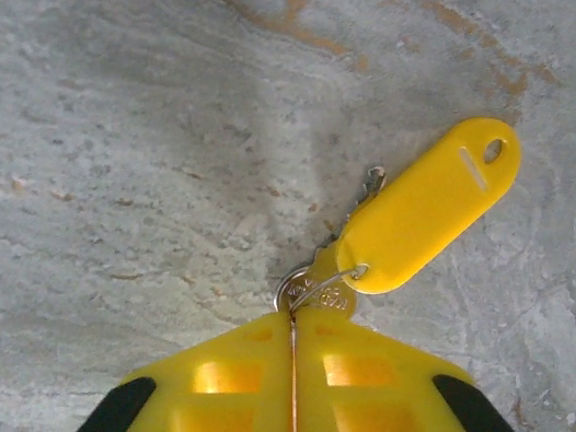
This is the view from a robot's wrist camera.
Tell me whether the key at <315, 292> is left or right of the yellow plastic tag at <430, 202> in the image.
left

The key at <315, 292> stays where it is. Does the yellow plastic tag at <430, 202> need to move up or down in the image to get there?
down

